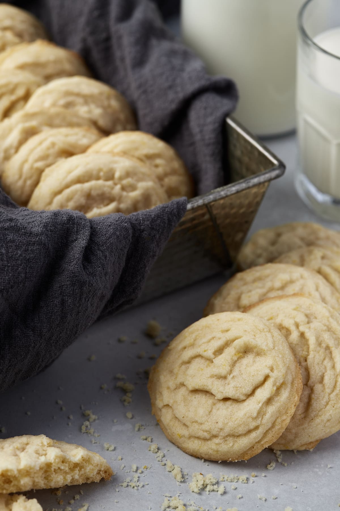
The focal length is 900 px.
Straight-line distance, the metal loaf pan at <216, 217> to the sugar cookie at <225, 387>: 0.103m.
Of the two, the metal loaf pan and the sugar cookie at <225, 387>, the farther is the metal loaf pan.
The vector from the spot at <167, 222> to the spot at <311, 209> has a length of 0.172m.
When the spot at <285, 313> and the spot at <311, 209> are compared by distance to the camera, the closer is the spot at <285, 313>.
